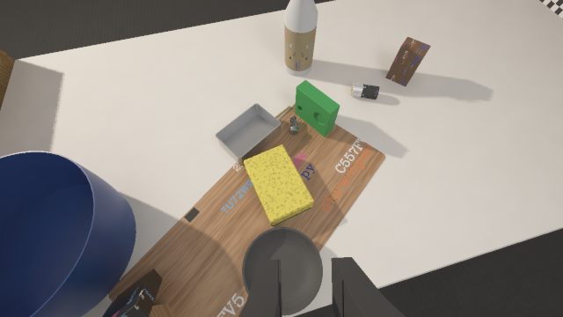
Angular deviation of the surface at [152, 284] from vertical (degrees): 0 degrees
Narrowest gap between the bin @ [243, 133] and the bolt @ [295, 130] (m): 0.015 m
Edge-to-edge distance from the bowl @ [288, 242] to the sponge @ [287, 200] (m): 0.007 m
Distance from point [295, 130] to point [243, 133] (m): 0.098 m
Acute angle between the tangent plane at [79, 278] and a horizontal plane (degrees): 89 degrees
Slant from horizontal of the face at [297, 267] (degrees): 0 degrees
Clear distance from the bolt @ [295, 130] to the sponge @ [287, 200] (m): 0.040 m
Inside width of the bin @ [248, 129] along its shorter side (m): 0.063 m
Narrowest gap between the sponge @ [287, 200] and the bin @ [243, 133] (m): 0.007 m
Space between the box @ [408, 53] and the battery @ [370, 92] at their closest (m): 0.049 m
